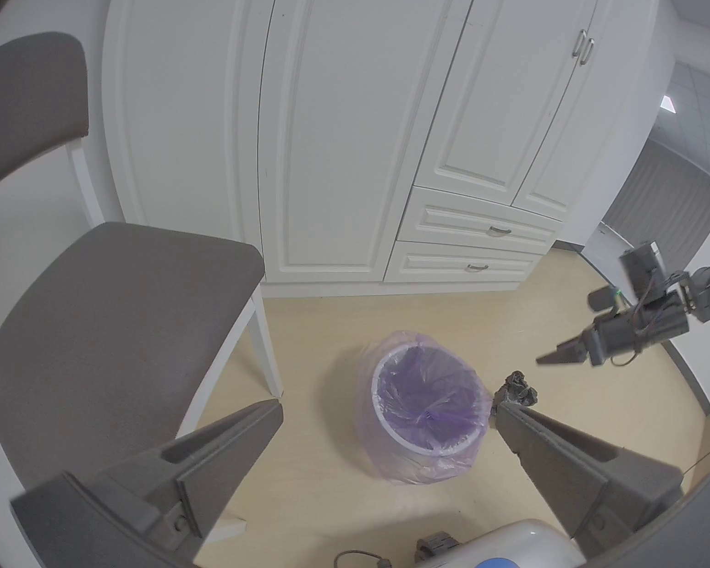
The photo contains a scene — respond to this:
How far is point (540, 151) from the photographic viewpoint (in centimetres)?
57.1

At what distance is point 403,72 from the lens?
41.2cm

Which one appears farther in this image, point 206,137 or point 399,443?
point 206,137

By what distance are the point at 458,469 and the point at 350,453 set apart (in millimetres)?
275

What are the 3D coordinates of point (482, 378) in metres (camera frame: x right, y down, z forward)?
(0.425, 0.322, 0.692)

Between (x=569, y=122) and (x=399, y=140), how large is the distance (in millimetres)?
607

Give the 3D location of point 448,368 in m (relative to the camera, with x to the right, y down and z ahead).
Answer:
(0.194, 0.180, 0.457)

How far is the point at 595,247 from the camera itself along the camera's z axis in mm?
2075

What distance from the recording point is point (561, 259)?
63.65 inches

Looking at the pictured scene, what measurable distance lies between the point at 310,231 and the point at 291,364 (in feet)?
1.249

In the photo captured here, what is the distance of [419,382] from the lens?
0.464m

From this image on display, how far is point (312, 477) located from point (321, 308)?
0.526 metres

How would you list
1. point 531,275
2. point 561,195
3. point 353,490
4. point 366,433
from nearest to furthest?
point 366,433, point 353,490, point 561,195, point 531,275

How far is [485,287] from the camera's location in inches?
40.38

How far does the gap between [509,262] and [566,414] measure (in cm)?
67.8

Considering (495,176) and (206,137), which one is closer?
(206,137)

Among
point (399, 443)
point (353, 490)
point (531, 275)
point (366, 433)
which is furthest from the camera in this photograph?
point (531, 275)

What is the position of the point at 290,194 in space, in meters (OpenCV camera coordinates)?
(-0.167, -0.225, 0.582)

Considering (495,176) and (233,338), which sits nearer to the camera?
(233,338)

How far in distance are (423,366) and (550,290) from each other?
1.292 meters

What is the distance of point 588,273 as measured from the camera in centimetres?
156.0

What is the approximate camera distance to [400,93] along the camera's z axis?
17.54 inches

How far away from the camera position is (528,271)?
99.7 cm
